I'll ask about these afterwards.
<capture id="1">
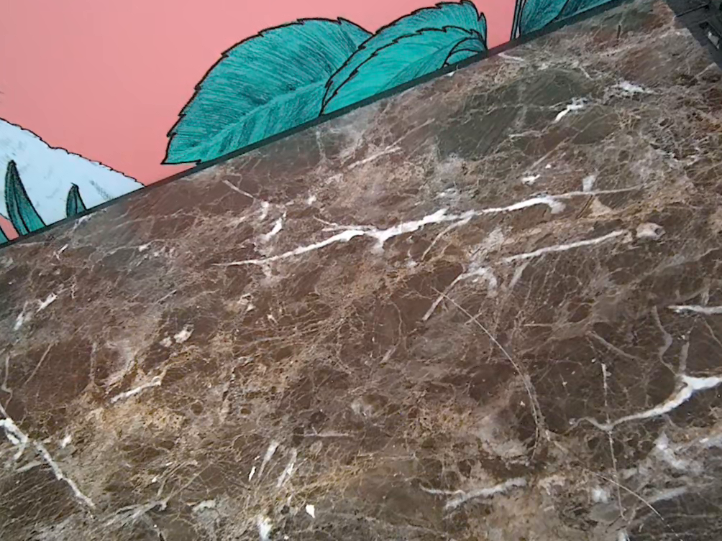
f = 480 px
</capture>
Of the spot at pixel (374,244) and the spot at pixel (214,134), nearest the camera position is the spot at pixel (374,244).
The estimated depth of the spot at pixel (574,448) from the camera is 25.0 cm.
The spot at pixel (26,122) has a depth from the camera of 50.1 cm.
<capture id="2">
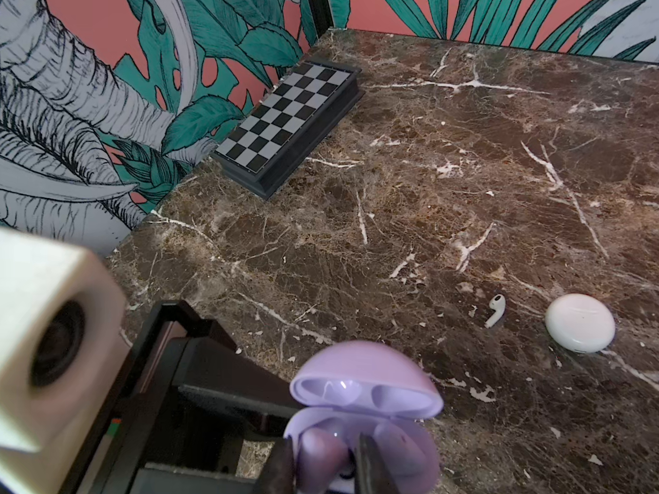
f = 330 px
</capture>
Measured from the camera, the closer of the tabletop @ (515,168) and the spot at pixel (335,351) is the spot at pixel (335,351).
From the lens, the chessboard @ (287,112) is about 53.8 cm away.
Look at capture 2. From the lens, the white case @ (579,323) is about 28.5 cm away.
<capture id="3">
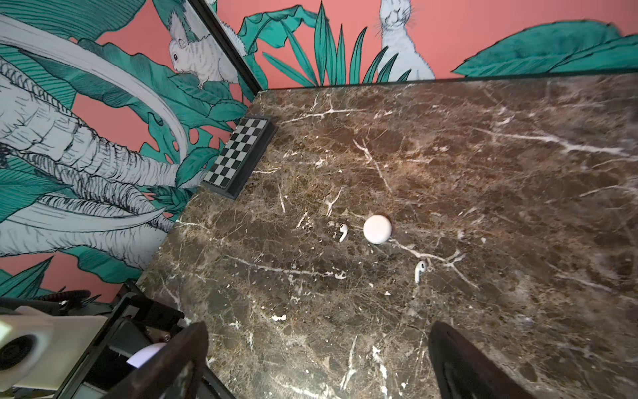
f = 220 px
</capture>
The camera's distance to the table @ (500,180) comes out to 36.8 cm.
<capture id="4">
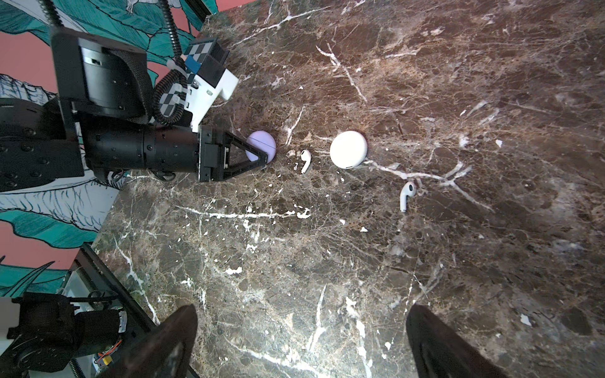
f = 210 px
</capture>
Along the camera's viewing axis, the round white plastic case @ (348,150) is 27.9 cm out.
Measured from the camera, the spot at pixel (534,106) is 22.0 cm away.
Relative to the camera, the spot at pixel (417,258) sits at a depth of 22.5 cm.
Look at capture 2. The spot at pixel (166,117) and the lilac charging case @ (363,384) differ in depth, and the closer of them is the lilac charging case @ (363,384).
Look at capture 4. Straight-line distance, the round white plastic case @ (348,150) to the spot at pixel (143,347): 26.1 cm.
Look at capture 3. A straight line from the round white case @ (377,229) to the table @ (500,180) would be 21.3 cm long.
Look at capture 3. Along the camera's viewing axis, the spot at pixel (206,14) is 67.1 cm out.
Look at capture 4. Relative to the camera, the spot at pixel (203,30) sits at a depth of 64.3 cm.
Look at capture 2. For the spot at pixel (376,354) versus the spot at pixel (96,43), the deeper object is the spot at pixel (96,43).
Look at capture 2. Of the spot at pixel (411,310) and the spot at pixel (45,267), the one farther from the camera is the spot at pixel (411,310).
